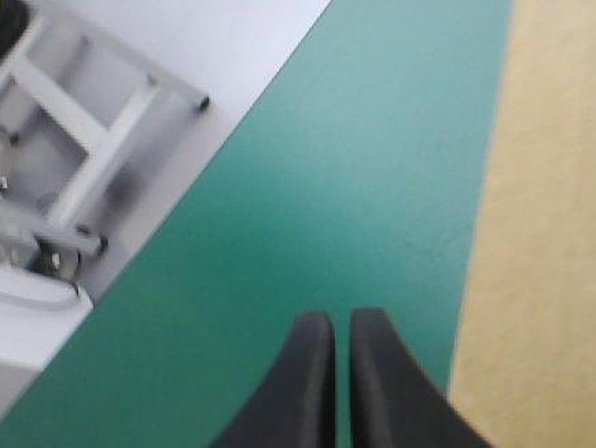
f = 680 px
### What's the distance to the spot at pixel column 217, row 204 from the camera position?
0.64m.

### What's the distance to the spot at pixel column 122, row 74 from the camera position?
2.80m.

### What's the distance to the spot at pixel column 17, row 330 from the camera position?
1.74m.

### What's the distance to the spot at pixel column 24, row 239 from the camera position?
2.23m.

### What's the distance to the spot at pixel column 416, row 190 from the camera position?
0.51m.

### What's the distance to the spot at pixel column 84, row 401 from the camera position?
0.65m.

